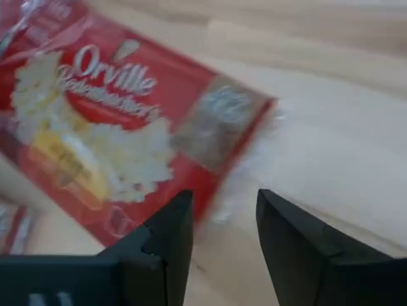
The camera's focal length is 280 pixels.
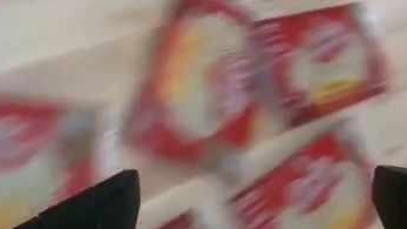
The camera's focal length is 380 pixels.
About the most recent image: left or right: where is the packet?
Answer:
right
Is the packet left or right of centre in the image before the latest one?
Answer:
left
